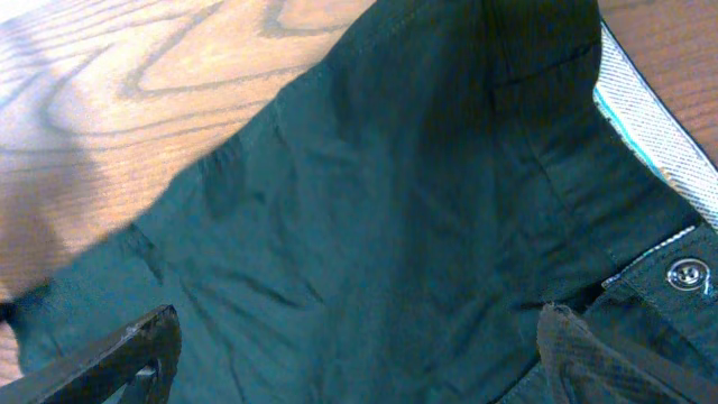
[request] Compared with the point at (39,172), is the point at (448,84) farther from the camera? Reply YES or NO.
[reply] NO
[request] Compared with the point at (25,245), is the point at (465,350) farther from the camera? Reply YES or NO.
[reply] NO
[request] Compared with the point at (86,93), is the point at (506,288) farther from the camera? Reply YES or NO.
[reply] NO
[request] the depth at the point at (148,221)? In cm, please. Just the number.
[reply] 28.4
